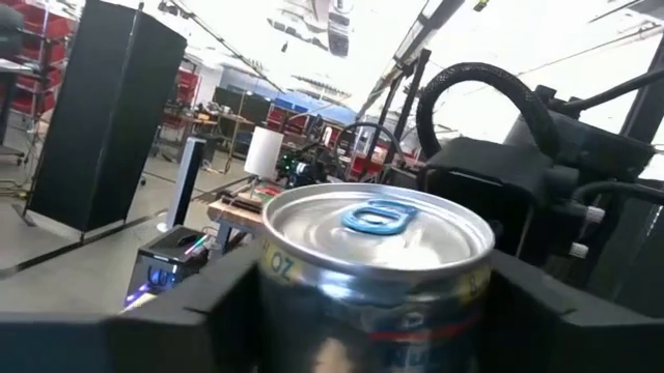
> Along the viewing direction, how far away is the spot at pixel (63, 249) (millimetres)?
About 2332 millimetres from the camera.
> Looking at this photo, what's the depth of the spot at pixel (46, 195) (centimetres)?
258.5 centimetres from the camera.
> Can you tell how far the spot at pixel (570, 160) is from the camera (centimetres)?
It's roughly 17.4 centimetres from the lens.
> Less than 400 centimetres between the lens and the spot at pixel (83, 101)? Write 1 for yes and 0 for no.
1
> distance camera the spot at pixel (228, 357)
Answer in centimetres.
6.7 centimetres, roughly.
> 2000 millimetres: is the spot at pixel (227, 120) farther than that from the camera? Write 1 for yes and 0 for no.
1
